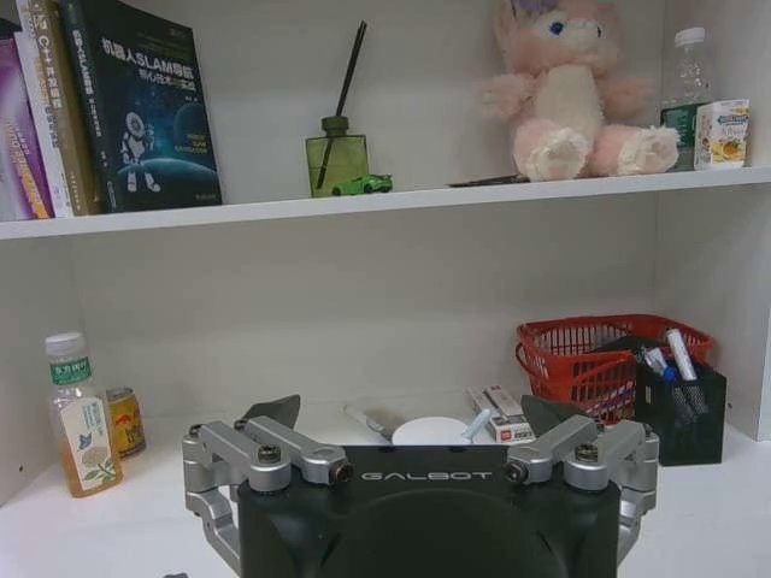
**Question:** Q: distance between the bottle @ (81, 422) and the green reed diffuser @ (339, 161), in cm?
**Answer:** Around 47.9 cm.

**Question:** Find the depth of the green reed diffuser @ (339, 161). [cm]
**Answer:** I'd estimate 69.9 cm.

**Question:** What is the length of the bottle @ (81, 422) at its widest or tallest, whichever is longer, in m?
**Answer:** About 0.203 m, I think.

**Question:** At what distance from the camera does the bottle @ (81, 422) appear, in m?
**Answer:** Close to 0.572 m.

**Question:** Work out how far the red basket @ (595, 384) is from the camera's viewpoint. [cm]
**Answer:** It's 64.4 cm away.

